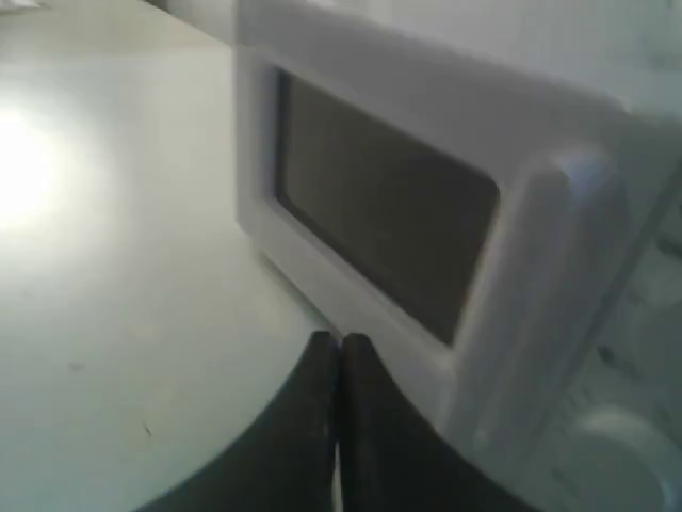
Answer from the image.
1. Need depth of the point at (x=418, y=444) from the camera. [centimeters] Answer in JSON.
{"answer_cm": 7.5}
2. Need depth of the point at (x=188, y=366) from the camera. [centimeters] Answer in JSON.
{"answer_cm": 36.5}
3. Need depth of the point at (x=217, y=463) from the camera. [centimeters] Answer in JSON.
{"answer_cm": 6.8}
